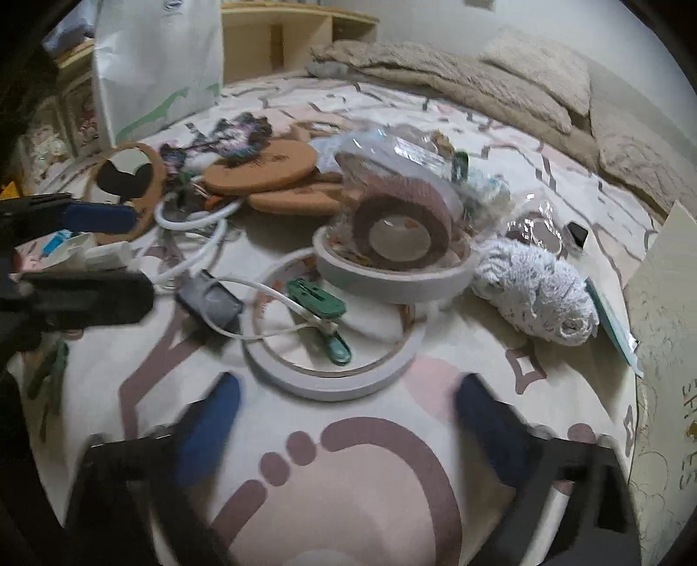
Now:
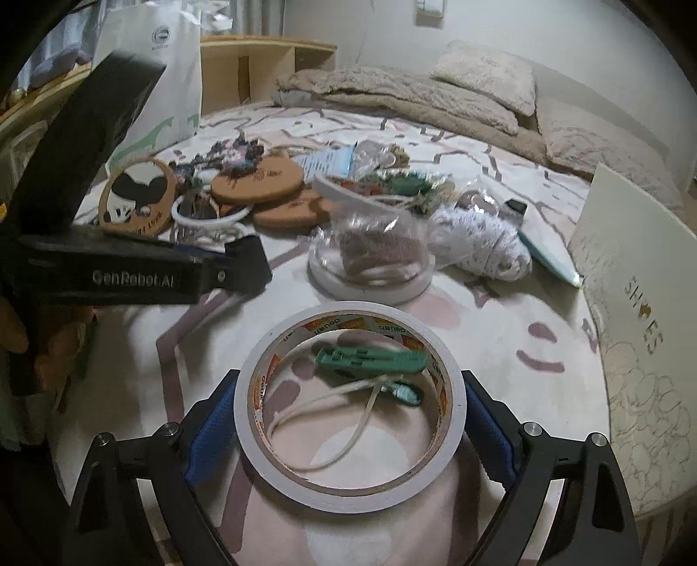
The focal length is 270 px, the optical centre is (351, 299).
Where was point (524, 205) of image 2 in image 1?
[585, 231]
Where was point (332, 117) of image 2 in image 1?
[369, 92]
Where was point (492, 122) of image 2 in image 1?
[544, 117]
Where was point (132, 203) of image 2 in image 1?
[115, 198]
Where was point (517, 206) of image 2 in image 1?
[578, 233]
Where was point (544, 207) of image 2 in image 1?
[601, 231]
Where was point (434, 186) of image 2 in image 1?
[486, 199]
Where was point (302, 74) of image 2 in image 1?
[340, 45]
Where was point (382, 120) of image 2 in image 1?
[424, 100]
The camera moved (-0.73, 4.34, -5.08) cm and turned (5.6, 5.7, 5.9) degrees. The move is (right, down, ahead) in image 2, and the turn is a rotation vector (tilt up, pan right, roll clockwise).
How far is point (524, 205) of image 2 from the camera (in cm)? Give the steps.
In image 1: (585, 231)
Lens distortion: too large to triangulate
Depth ≈ 25.4 cm
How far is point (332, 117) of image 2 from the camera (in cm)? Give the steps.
In image 1: (369, 92)
Lens distortion: too large to triangulate
Depth ≈ 61.1 cm
